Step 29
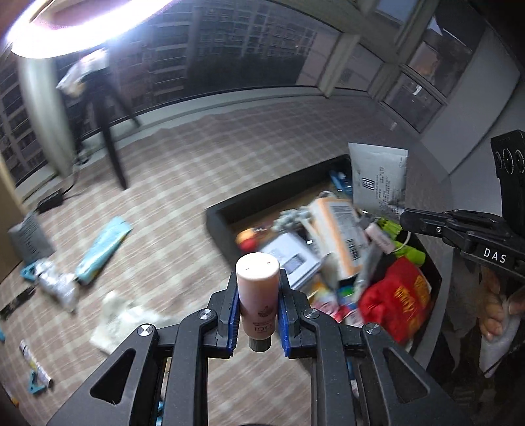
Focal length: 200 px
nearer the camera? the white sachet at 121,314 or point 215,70 The white sachet at 121,314.
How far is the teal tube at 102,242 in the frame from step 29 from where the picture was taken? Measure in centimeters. 20.4 centimetres.
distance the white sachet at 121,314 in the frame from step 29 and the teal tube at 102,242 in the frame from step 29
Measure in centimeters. 9.6 centimetres.
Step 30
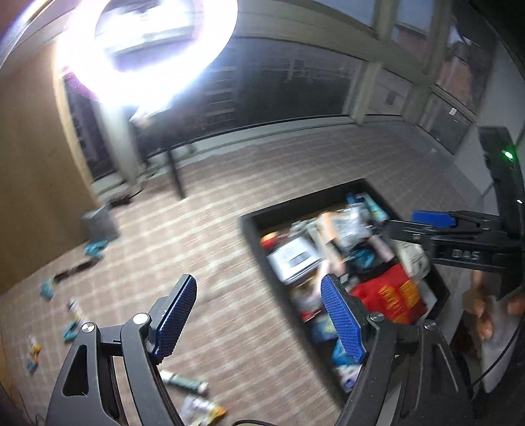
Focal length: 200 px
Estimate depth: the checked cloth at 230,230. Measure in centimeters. 37.1 centimetres.
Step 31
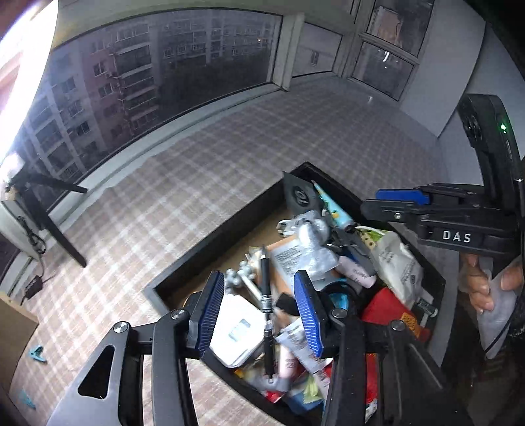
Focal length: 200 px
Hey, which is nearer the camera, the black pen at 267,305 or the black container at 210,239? The black pen.
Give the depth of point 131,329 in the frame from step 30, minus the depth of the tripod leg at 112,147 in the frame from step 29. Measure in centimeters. -15.3 centimetres.
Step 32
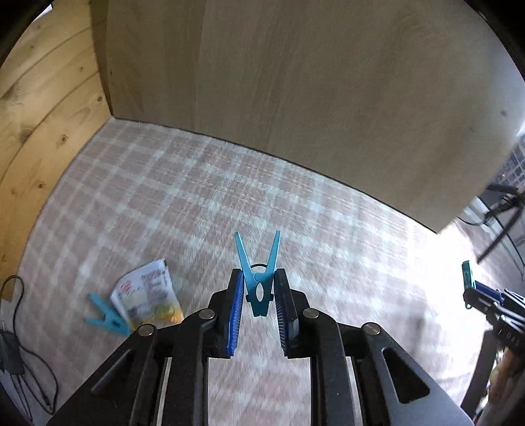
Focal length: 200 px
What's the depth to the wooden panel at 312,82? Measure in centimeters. 13.6 centimetres.
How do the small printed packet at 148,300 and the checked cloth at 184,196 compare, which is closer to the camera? The small printed packet.
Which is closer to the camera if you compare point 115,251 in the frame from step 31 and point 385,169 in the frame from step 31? Point 115,251 in the frame from step 31.
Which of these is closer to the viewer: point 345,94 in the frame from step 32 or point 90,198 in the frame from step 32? Point 345,94 in the frame from step 32.
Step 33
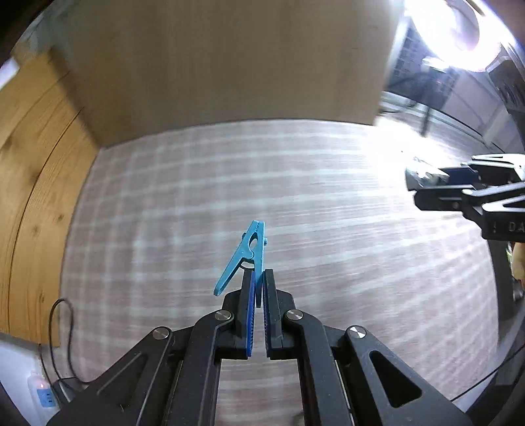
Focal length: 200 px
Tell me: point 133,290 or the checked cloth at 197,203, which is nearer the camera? Point 133,290.
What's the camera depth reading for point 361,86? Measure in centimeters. 26.9 centimetres.
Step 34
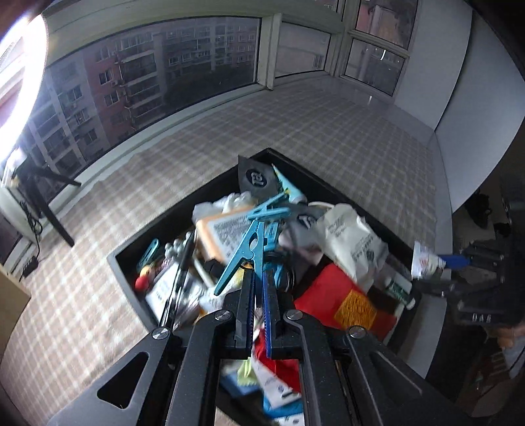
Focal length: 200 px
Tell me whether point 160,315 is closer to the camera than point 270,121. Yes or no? Yes.
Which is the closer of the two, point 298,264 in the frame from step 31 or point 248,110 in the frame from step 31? Point 298,264 in the frame from step 31.
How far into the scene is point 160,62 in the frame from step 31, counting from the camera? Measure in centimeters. 28.2 centimetres.
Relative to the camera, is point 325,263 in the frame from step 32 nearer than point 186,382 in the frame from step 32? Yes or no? No.
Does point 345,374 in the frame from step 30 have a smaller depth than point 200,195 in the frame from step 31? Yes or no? Yes.
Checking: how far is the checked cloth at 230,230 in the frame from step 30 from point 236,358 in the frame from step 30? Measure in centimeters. 22.4 centimetres.
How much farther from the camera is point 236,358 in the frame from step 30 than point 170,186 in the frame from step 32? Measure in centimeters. 6.0 centimetres.
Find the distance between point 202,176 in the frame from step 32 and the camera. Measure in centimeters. 19.2 centimetres.
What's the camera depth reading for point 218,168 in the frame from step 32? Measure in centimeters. 19.9 centimetres.
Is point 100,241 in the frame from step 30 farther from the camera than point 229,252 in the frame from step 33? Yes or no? Yes.
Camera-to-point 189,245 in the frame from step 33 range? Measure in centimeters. 21.0 centimetres.
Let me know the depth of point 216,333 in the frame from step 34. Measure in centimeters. 6.7 centimetres.
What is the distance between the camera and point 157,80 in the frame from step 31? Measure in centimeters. 30.9 centimetres.
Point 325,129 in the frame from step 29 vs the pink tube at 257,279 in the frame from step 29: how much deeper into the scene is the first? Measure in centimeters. 42.5 centimetres.
